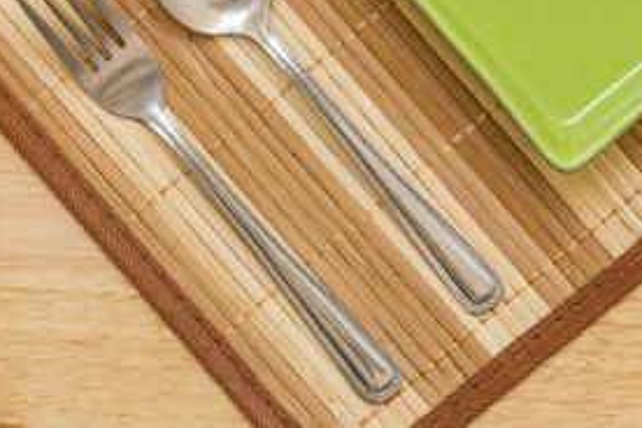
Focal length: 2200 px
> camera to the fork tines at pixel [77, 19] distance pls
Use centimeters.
74.9 centimeters.
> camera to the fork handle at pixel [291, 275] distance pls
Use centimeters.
74.5 centimeters.
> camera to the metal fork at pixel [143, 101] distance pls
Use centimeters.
74.9 centimeters.
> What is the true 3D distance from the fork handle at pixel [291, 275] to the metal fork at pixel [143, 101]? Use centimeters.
7.8 centimeters.
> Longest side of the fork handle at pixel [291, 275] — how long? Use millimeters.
124 millimeters.
